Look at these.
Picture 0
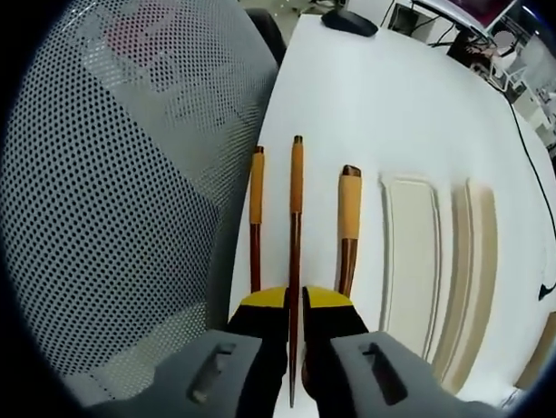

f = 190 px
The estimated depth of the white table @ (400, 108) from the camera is 15 cm.
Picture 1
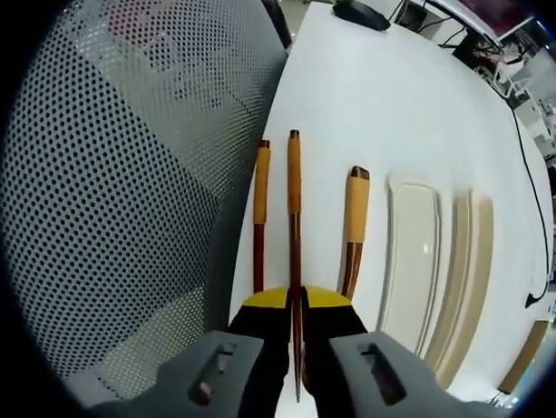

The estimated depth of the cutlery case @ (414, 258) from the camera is 12 cm.
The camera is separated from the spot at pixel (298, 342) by 11 cm.
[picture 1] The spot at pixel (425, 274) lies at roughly 12 cm from the camera.
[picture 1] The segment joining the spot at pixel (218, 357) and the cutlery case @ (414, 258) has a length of 15 cm.
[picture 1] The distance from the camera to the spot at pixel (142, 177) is 8 cm.
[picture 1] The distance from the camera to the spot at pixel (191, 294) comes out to 12 cm.
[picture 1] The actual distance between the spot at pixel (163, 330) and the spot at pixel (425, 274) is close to 21 cm.
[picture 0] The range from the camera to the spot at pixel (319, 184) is 14 cm.
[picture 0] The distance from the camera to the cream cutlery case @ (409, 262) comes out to 12 cm.
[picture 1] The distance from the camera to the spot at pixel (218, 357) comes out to 5 cm.
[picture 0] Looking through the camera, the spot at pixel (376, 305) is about 11 cm away.
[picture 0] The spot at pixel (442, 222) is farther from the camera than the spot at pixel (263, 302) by 3 cm.
